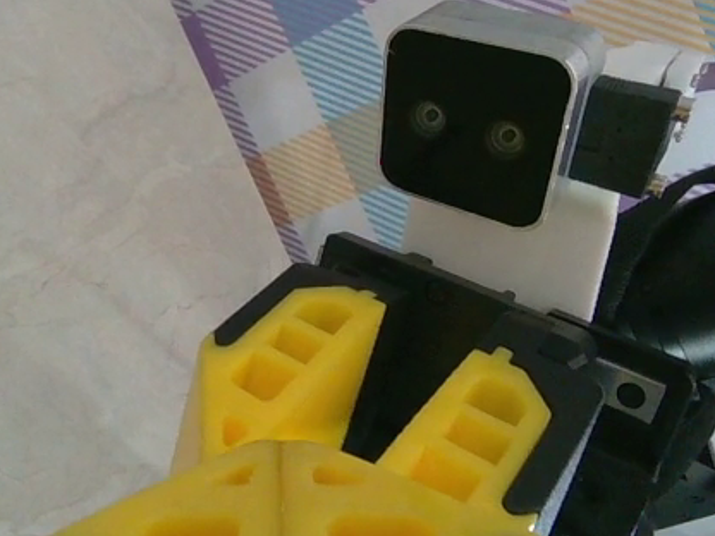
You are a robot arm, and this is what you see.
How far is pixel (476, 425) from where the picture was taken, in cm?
Maybe 12.7cm.
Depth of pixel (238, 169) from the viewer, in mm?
Roughly 689mm from the viewpoint.
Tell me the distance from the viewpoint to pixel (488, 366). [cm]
About 14.0cm.
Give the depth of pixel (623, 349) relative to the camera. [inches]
Maybe 6.5in.
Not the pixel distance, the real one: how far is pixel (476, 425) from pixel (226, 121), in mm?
The distance is about 620mm.
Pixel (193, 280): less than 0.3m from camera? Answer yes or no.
no
